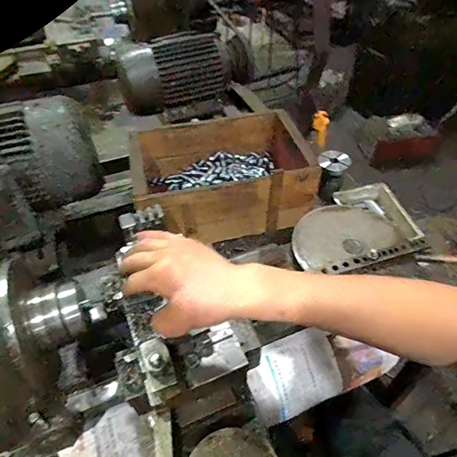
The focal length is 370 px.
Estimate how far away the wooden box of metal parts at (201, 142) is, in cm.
80.3
